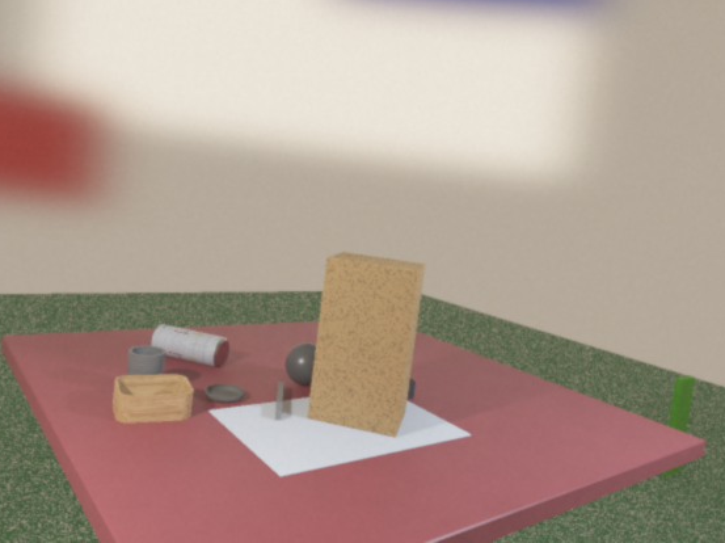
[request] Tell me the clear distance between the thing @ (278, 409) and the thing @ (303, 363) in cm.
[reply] 2
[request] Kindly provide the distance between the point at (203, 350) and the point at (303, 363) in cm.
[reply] 18
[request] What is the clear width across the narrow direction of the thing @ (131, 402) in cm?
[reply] 8
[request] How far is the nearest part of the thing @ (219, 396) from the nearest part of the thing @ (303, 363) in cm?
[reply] 9
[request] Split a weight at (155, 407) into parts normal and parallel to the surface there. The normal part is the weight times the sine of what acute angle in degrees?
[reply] 0
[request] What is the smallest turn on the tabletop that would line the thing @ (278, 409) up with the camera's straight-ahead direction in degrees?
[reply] 7
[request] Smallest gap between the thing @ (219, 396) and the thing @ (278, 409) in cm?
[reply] 5
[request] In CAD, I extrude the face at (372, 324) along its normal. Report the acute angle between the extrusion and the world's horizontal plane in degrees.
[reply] 0
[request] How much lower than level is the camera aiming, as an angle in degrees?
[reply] 8
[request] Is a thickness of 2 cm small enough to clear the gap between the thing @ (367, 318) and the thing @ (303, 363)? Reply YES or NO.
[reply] YES
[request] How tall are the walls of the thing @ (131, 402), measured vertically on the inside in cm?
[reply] 3
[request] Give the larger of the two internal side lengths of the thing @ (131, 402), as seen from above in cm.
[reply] 9
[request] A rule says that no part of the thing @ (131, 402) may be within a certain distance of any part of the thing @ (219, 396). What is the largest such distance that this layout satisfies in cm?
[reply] 3
